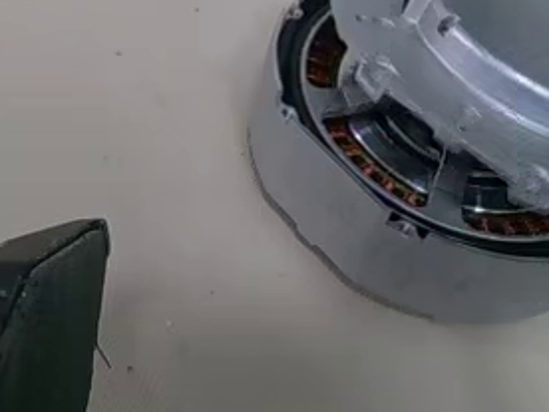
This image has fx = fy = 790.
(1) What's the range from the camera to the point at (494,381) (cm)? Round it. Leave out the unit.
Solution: 17
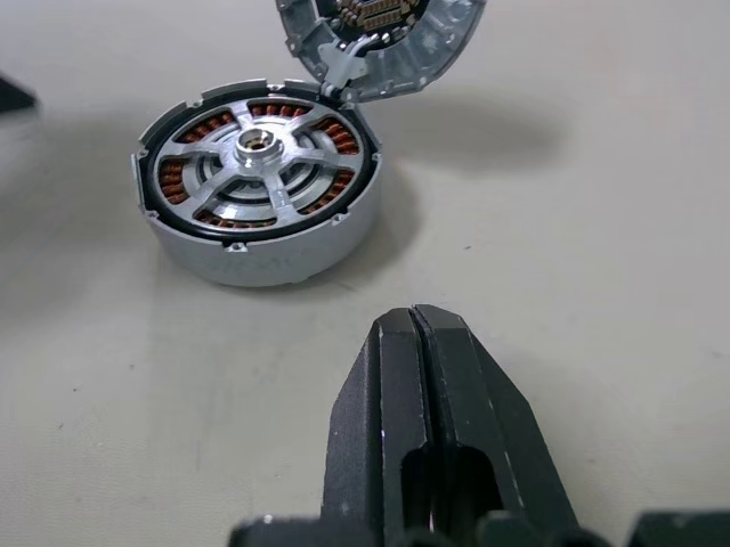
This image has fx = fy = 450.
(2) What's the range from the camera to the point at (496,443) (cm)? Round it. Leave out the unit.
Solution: 6
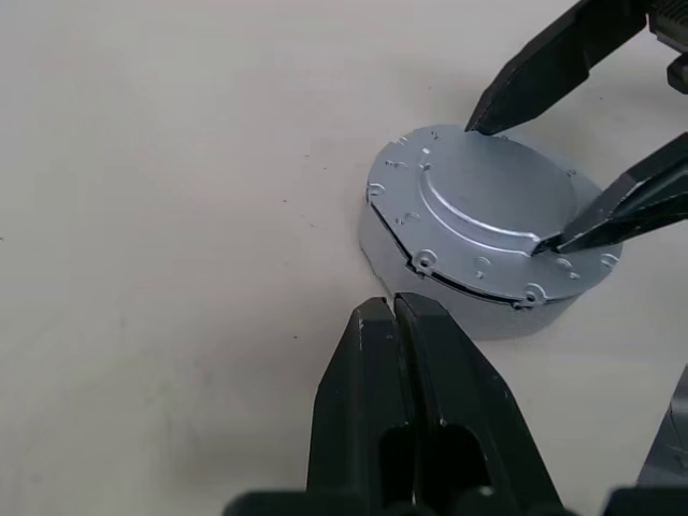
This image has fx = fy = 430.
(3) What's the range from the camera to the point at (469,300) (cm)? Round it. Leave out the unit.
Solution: 13
